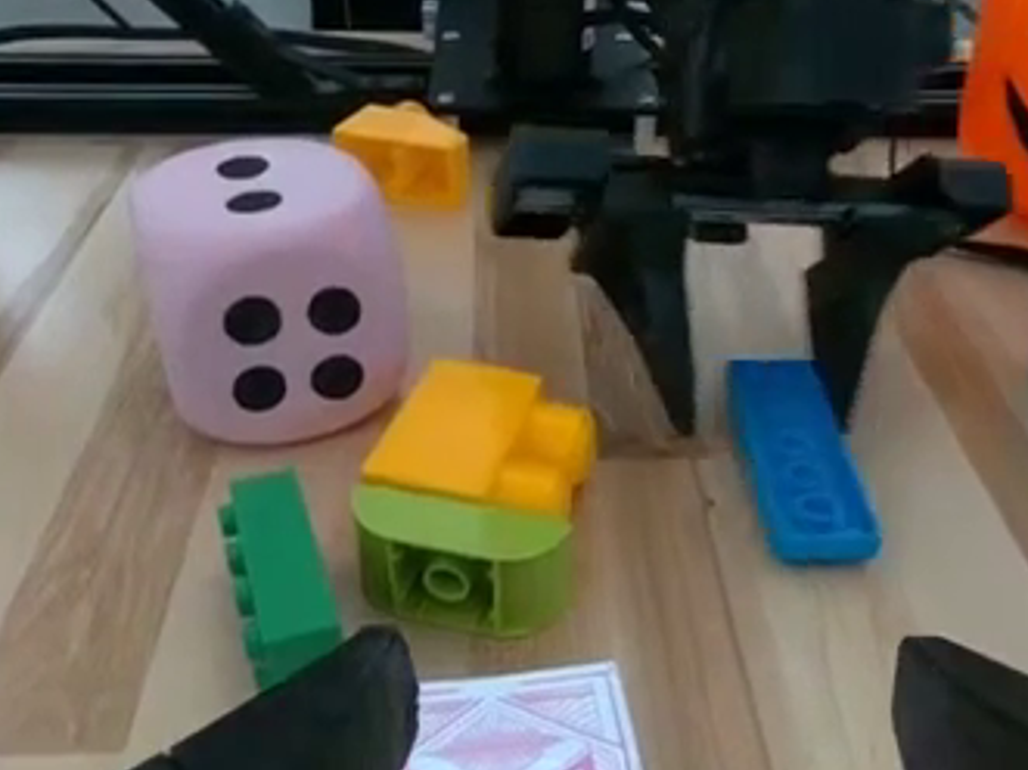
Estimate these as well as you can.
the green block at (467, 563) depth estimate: 27.8 centimetres
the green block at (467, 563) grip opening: 3.7 centimetres
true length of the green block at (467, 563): 6.0 centimetres
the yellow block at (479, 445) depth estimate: 30.1 centimetres
